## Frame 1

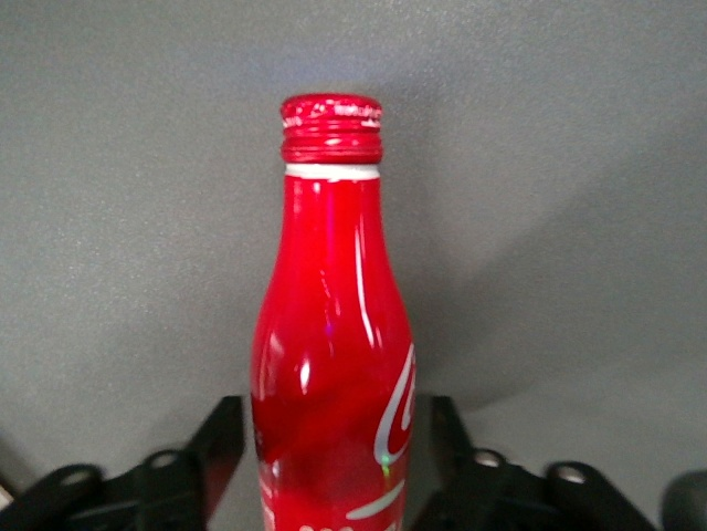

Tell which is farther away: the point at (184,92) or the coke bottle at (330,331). The point at (184,92).
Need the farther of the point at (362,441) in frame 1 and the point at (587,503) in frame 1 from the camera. The point at (362,441) in frame 1.
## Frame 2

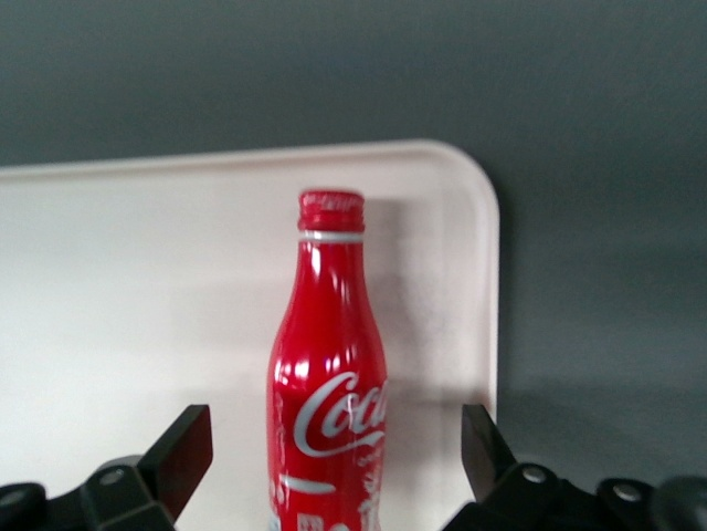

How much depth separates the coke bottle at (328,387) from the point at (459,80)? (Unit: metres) Around 0.037 m.
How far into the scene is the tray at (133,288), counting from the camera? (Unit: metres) Around 0.247 m.
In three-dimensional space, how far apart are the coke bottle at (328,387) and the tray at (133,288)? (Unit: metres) Around 0.148 m.
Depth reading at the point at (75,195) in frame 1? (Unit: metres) Around 0.147 m.
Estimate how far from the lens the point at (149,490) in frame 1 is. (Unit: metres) Around 0.090 m.
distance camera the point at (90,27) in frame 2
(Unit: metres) Around 0.249 m.
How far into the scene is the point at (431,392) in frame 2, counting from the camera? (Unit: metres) Around 0.208 m.
